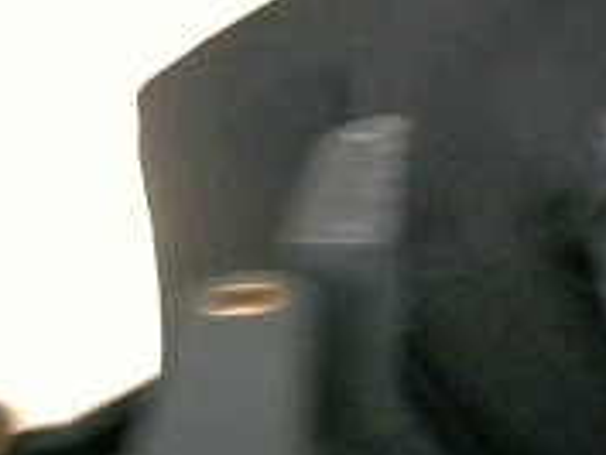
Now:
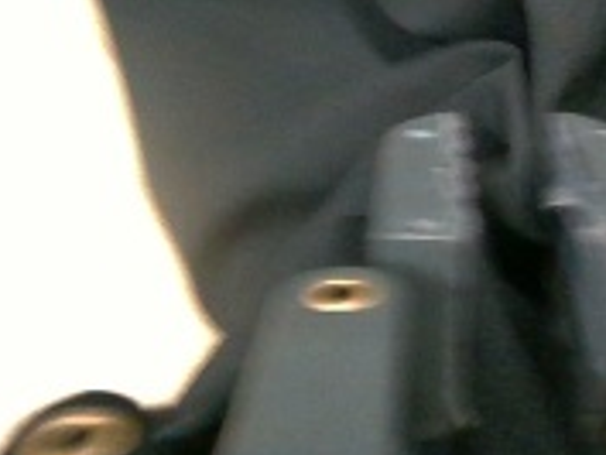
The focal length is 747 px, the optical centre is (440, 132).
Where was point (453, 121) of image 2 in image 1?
moved
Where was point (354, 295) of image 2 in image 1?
on the gripper
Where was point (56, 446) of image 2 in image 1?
on the gripper
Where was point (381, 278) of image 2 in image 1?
on the gripper
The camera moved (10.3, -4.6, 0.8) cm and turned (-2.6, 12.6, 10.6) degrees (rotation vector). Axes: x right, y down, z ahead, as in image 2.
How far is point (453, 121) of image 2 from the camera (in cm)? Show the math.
In image 1: it moved, so can't triangulate
Depth ~ 9.9 cm
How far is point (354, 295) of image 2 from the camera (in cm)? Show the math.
In image 1: it moves with the camera, so can't triangulate
Depth ~ 6.8 cm
